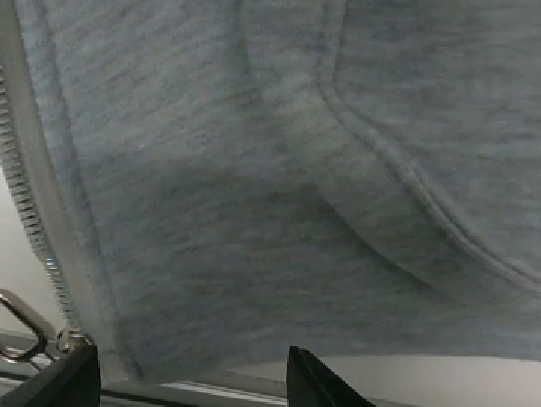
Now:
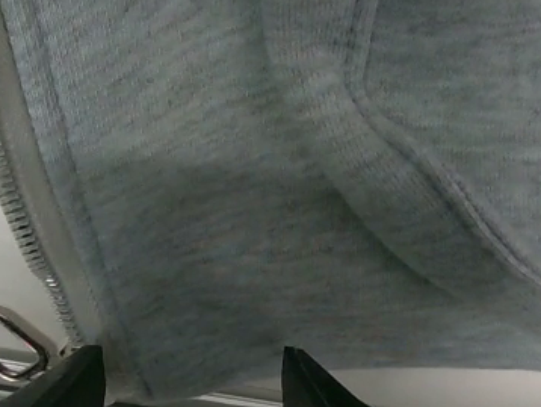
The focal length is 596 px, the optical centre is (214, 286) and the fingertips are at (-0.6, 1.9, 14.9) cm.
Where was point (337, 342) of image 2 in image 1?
[316, 329]
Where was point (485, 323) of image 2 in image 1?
[450, 307]
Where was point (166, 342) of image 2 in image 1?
[157, 326]
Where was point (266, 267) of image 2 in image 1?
[250, 254]
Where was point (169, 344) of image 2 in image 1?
[160, 328]
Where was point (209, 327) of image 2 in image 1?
[197, 312]
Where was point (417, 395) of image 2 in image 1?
[389, 383]
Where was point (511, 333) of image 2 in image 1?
[474, 317]
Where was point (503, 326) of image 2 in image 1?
[466, 309]
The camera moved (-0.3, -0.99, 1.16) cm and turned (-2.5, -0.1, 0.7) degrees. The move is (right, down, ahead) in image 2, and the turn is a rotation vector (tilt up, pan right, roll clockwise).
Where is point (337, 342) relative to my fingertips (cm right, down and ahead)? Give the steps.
Match in image 1: (316, 329)
Lens distortion: small
With the camera's turn undone = (316, 329) rotated by (2.5, 0.1, -0.7) degrees = (317, 302)
Shift in y = 302 - 342 = -40 px
Pixels from centre = 302 - 286 = 16 px
Depth = (focal length · move down - pixels from centre · move ahead) / shift = (596 · (-0.99) - 16 · 1.16) / (-40) = (-590.04 - 18.56) / (-40) = -608.6 / (-40) = 15.2 cm
Right of the camera = (x - centre x) · depth / focal length = (337 - 214) · 15.2 / 596 = 3.1 cm
Down from the camera = (y - centre y) · depth / focal length = (342 - 286) · 15.2 / 596 = 1.4 cm
Offset = (right, down, depth) - fingertips = (3.1, 1.4, 15.2) - (-0.6, 1.9, 14.9) = (3.7, -0.5, 0.3) cm
If I closed now, would that point be between the fingertips? maybe
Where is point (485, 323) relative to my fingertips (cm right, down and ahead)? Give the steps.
Match in image 1: (450, 307)
Lens distortion: small
With the camera's turn undone = (450, 307) rotated by (2.5, 0.1, -0.7) degrees = (451, 278)
Shift in y = 278 - 323 = -45 px
Pixels from centre = 278 - 286 = -8 px
Depth = (focal length · move down - pixels from centre · move ahead) / shift = (596 · (-0.99) - (-8) · 1.16) / (-45) = (-590.04 - (-9.28)) / (-45) = -580.76 / (-45) = 12.9 cm
Right of the camera = (x - centre x) · depth / focal length = (485 - 214) · 12.9 / 596 = 5.9 cm
Down from the camera = (y - centre y) · depth / focal length = (323 - 286) · 12.9 / 596 = 0.8 cm
Offset = (right, down, depth) - fingertips = (5.9, 0.8, 12.9) - (-0.6, 1.9, 14.9) = (6.5, -1.1, -2.0) cm
If I closed now, would that point be between the fingertips? no
